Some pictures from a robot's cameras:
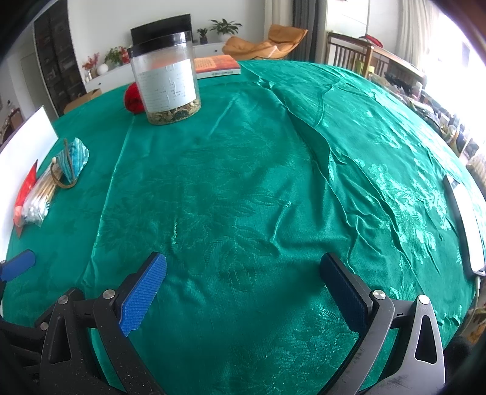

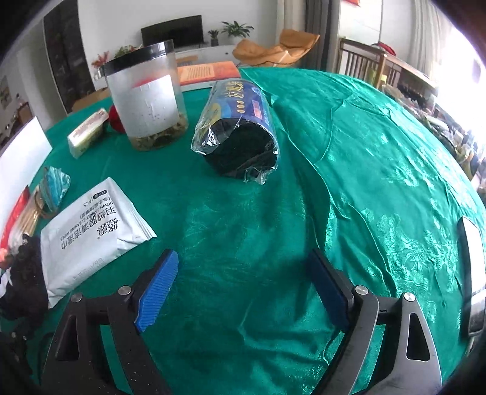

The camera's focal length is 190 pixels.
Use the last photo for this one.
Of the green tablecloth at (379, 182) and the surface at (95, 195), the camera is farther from the green tablecloth at (379, 182).
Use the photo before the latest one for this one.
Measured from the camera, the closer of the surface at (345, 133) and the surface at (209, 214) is the surface at (209, 214).
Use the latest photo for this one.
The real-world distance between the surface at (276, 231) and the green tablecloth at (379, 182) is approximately 132 millimetres.
